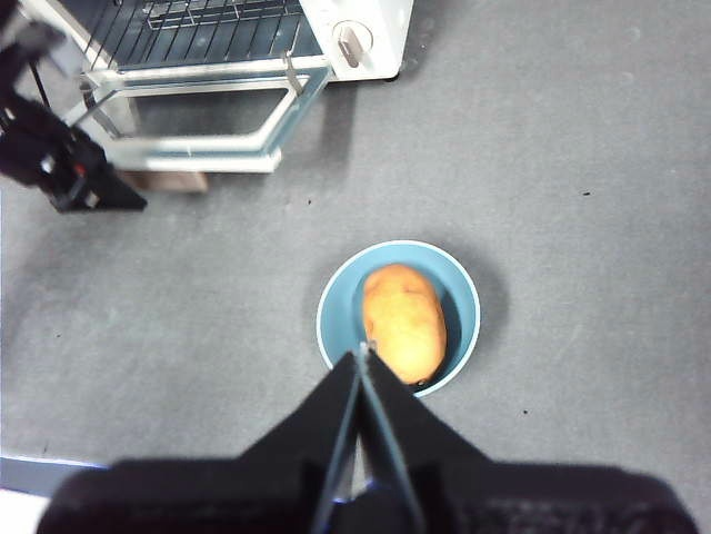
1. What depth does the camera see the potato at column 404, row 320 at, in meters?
About 0.349 m from the camera.
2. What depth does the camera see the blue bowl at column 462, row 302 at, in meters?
About 0.371 m from the camera.
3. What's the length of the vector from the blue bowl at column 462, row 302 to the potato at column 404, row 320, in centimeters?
About 5.1 cm, straight-line.
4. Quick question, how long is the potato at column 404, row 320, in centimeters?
It's about 9.2 cm long.
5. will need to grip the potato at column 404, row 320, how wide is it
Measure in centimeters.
It measures about 5.8 cm.
